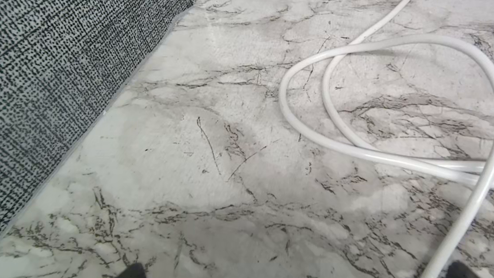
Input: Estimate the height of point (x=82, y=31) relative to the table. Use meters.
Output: 0.023
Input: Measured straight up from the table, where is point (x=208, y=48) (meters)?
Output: 0.000
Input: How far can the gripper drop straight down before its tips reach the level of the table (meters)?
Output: 0.080
